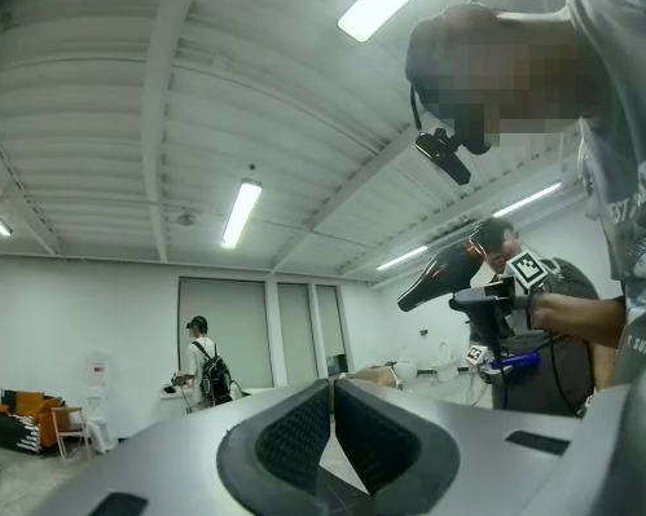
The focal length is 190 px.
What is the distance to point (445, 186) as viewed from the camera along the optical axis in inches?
96.01

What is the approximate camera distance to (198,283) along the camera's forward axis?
291.1 cm

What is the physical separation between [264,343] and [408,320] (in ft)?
11.301

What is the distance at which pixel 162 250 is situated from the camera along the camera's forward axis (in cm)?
254.2

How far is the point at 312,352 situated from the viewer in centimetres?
363.4

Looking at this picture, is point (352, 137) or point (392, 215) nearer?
point (352, 137)

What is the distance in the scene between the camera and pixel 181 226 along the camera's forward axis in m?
2.677

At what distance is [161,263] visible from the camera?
2.592m

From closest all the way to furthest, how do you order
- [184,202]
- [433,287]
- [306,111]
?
[433,287]
[306,111]
[184,202]

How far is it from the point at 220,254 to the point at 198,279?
570mm

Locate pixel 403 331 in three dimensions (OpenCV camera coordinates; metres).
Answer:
(2.055, 1.862, 4.505)

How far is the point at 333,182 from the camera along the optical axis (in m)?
2.480

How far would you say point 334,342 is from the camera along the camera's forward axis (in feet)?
12.882

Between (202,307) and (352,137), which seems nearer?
(352,137)

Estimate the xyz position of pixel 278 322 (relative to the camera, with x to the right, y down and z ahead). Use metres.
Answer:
(-0.820, 1.175, 3.414)

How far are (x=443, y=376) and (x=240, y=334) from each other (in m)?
3.863

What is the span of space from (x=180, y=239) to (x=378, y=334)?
462.2 cm

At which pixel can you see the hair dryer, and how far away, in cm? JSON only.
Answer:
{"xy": [439, 278], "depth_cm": 37.6}
